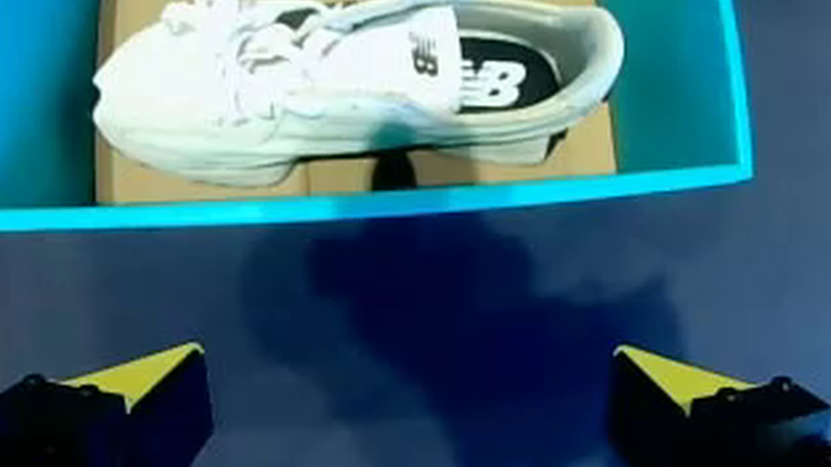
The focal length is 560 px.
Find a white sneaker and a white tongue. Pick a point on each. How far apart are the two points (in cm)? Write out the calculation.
White sneaker: pixel (229, 91), depth ~ 26.1 cm
White tongue: pixel (407, 57), depth ~ 25.6 cm
Gap in the image plane ~ 8.8 cm
Depth gap = 26.1 - 25.6 = 0.5 cm
Straight-line distance = sqrt(gap in the image plane**2 + depth gap**2) = sqrt(8.8**2 + 0.5**2) = 8.8 cm
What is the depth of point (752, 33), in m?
0.406
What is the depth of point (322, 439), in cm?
33.6
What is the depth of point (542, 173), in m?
0.367
